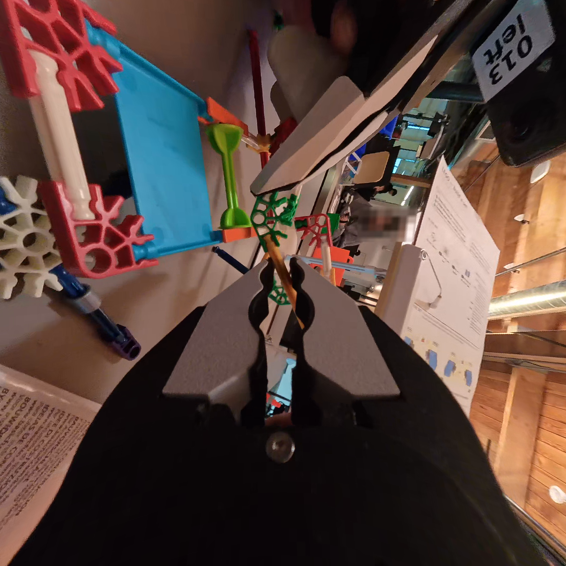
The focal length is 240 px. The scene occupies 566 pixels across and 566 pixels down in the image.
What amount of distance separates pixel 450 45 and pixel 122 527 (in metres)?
0.204

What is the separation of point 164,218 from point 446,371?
426 mm

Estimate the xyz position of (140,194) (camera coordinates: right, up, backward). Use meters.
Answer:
(-0.048, 0.030, -0.080)

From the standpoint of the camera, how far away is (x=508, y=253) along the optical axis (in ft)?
13.157

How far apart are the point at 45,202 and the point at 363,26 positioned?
134 mm

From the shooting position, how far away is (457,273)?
1.191 ft

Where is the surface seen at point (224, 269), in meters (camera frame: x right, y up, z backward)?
(-0.053, 0.012, -0.215)

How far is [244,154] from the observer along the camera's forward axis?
186mm

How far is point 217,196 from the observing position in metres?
0.169

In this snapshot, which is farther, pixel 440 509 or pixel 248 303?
pixel 248 303

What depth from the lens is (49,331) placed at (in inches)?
3.70

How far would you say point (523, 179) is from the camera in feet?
13.438

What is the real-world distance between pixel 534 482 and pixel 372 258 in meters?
3.166

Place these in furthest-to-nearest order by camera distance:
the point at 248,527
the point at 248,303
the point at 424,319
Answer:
the point at 424,319, the point at 248,303, the point at 248,527

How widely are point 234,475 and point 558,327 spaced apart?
4122mm

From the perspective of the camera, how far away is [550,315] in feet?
9.061

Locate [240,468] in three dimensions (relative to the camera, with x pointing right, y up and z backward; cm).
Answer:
(-0.8, -3.6, -4.6)

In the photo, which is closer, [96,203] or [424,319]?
[96,203]

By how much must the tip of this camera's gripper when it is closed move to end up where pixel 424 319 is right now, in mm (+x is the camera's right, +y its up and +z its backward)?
(190, -64, -166)

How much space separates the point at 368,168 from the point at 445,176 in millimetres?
1960

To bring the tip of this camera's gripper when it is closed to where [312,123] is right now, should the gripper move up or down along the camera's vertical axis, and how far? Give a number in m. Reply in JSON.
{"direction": "up", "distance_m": 0.060}

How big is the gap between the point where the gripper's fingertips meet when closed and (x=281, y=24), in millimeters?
174

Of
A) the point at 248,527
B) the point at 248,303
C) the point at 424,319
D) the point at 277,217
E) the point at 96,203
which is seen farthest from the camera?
the point at 424,319

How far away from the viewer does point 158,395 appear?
0.063 metres

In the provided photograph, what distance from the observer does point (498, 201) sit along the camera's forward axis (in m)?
4.591

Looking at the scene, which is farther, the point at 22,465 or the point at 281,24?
the point at 281,24

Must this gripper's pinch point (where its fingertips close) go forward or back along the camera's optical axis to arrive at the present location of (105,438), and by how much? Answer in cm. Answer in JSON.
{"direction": "back", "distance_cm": 9.8}
